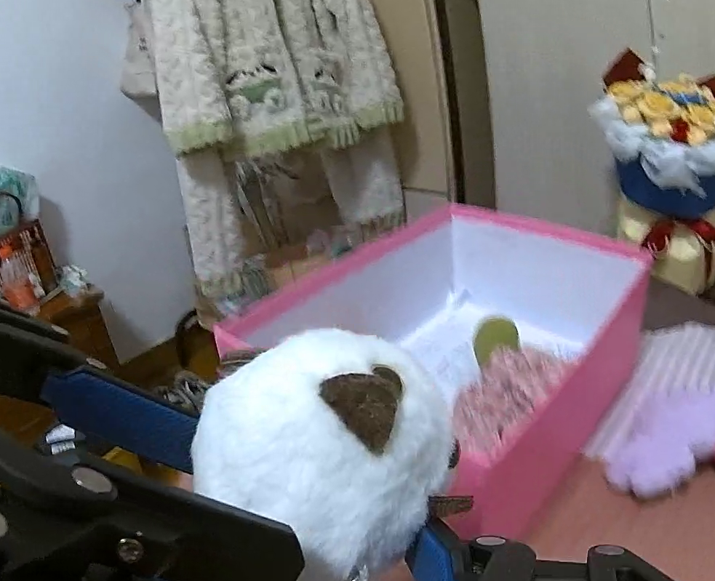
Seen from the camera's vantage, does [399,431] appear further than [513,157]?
No

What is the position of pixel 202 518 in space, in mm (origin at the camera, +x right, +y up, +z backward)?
(-27, -40, -87)

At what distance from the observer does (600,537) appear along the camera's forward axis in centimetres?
29.3

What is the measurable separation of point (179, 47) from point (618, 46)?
83.6 centimetres

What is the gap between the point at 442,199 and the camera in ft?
4.615

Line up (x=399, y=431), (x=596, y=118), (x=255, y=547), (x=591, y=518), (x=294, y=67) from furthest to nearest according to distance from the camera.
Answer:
(x=294, y=67) → (x=596, y=118) → (x=591, y=518) → (x=399, y=431) → (x=255, y=547)

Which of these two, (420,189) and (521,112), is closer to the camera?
(521,112)

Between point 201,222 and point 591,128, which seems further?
point 201,222

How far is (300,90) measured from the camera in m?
1.126

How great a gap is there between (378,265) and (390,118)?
0.870 metres

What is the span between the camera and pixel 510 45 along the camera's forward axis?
1016 mm

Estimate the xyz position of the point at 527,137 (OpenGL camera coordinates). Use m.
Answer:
(0.361, 0.336, -1.087)

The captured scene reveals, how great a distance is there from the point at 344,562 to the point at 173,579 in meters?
0.037

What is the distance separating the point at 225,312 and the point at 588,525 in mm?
1342

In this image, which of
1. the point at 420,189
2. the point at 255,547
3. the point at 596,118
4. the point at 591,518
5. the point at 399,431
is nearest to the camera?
the point at 255,547

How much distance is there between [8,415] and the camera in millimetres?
1051

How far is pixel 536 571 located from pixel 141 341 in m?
1.769

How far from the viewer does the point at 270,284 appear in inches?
53.17

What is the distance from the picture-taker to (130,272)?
5.318 ft

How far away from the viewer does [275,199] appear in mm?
1716

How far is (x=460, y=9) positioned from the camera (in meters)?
1.204

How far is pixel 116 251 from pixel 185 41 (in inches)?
32.80

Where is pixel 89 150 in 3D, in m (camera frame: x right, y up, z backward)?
(-0.769, 0.445, -1.430)
